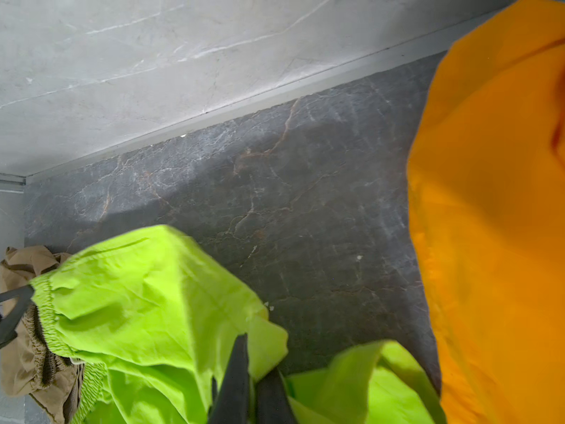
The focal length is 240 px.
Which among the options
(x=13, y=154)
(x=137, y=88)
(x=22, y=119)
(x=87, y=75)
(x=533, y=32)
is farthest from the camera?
(x=13, y=154)

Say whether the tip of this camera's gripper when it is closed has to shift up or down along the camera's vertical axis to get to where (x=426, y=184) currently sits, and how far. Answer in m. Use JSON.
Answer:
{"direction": "up", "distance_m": 0.065}

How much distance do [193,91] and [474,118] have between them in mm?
263

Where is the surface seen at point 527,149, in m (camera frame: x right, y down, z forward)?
(0.096, -0.023, 0.107)

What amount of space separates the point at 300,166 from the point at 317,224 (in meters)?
0.060

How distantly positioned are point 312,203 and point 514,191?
156 mm

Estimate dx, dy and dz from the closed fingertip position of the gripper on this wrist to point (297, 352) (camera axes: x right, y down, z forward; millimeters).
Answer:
(27, 88, 161)

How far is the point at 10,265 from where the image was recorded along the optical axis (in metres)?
0.421

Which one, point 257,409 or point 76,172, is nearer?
point 257,409

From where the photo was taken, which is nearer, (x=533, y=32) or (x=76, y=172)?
(x=533, y=32)

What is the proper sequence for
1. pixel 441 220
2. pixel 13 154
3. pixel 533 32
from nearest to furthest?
pixel 533 32, pixel 441 220, pixel 13 154

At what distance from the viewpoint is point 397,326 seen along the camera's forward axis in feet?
0.736

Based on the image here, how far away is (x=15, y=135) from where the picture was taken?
32.0 centimetres

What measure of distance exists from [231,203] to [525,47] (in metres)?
0.245

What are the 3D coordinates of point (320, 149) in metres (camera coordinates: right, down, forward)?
(0.037, -0.060, 0.251)

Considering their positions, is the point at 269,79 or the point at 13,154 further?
the point at 13,154

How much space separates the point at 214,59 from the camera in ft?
0.740

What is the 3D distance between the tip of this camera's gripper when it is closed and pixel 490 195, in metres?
0.121

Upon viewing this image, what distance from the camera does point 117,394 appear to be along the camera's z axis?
0.268m

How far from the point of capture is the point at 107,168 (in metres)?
0.375

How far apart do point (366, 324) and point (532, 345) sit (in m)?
0.130

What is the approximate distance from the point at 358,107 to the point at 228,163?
0.153m

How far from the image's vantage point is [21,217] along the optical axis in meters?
0.537

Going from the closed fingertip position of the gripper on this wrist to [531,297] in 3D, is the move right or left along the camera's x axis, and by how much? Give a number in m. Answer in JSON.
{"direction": "right", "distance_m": 0.115}

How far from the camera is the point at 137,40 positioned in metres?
0.191

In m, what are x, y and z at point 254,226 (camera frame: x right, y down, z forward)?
(-0.034, 0.016, 0.276)

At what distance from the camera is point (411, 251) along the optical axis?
22.2 centimetres
